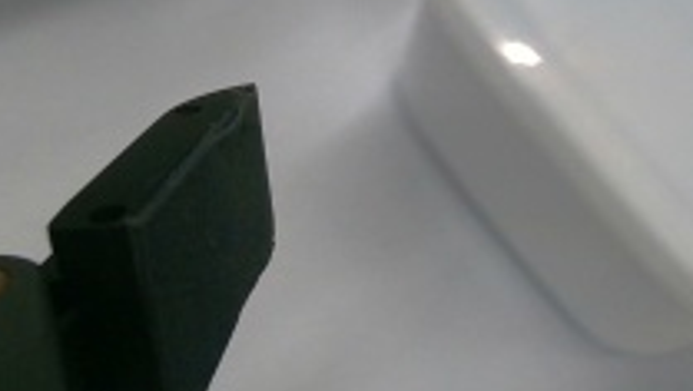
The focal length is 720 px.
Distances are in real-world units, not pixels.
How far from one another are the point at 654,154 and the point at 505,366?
0.072 metres

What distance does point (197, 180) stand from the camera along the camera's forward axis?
8.3 centimetres

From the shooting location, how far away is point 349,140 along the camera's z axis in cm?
20.7

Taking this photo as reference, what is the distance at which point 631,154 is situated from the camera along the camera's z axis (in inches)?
5.69

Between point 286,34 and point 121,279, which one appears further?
point 286,34

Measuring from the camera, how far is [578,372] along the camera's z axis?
7.46 inches

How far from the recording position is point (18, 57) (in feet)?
0.665

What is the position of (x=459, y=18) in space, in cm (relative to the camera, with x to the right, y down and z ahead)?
(2.5, -4.0, 15.8)

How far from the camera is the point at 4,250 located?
18.3 cm

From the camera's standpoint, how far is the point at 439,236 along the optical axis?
199 mm

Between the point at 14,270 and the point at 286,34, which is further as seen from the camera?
the point at 286,34

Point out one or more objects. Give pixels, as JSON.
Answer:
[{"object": "container", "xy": [674, 67]}]

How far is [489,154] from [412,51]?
1.60 inches

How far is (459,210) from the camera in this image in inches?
8.01

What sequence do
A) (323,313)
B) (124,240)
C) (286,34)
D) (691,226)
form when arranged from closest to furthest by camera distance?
(124,240) → (691,226) → (323,313) → (286,34)

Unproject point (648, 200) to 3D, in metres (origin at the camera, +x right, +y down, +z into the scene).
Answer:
(0.062, 0.001, 0.141)

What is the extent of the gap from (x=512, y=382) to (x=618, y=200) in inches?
2.56

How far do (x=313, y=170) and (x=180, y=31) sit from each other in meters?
0.056
